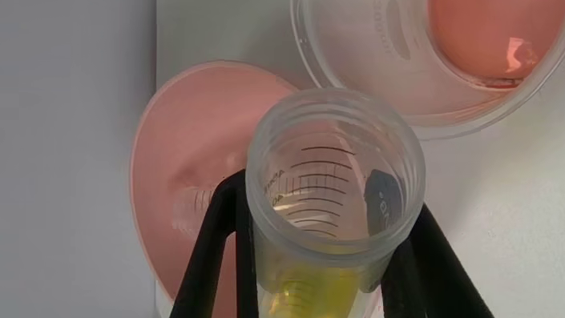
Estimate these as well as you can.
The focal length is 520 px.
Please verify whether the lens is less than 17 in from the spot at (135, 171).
Yes
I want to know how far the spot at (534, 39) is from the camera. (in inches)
About 8.7 in
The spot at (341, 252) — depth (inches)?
About 3.7 in
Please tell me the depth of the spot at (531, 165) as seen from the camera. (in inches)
About 9.2 in
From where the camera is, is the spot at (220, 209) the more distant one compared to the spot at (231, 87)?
No
